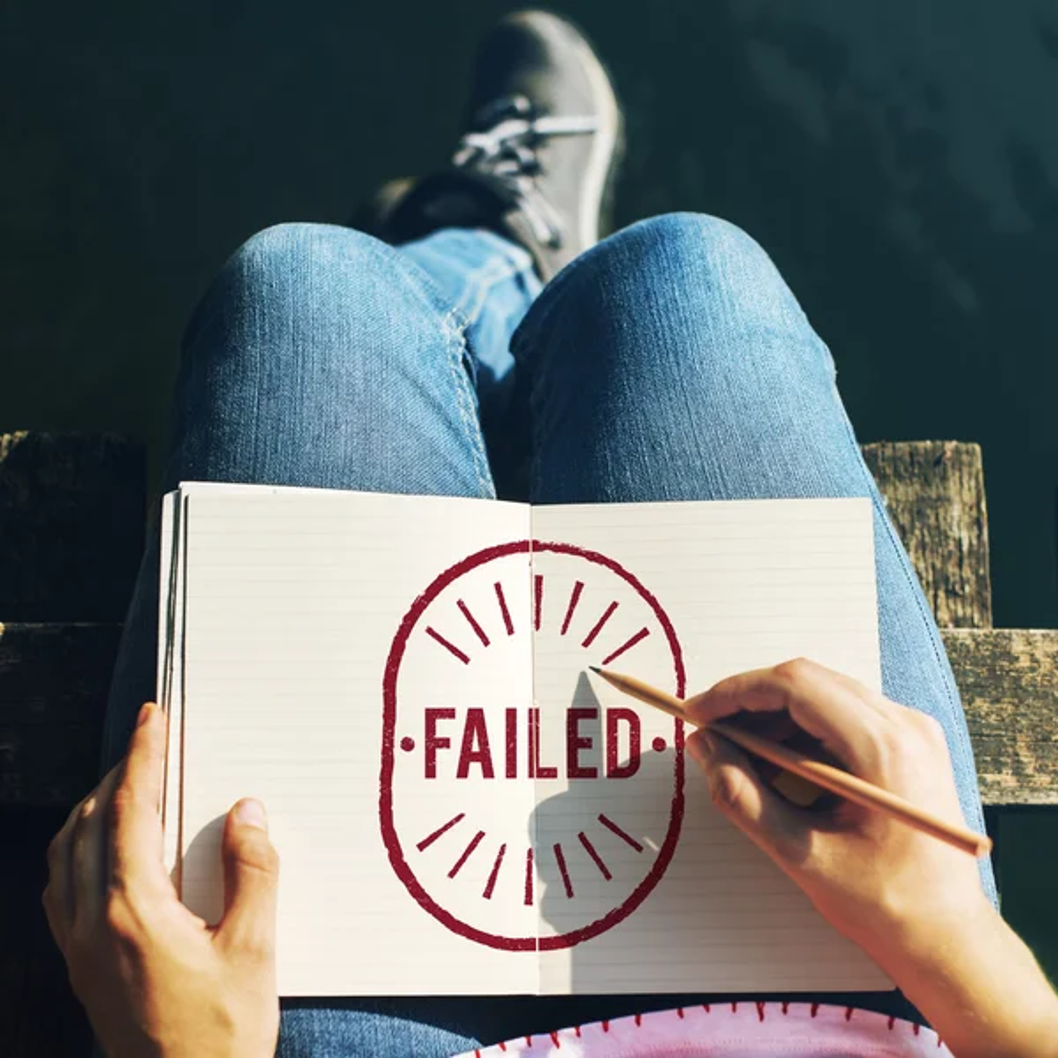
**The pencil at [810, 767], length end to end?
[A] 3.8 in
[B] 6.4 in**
[B] 6.4 in

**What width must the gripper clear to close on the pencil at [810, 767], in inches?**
0.3 in

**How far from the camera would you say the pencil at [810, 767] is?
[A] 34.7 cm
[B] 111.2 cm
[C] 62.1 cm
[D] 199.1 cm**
[C] 62.1 cm

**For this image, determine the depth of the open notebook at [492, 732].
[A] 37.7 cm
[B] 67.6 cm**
[B] 67.6 cm

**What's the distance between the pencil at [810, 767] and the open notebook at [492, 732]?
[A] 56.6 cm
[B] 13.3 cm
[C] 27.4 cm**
[B] 13.3 cm

